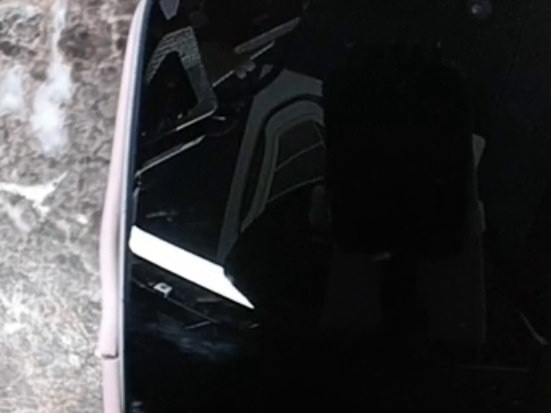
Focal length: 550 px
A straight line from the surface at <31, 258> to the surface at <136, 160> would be 0.027 meters long.
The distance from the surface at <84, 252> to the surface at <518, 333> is 0.073 meters.
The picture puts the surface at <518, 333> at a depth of 0.081 meters.
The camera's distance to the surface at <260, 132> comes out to 0.083 meters.
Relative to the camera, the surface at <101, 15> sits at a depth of 0.086 meters.
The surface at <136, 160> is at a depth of 0.086 meters.
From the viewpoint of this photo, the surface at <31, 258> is 0.090 meters away.
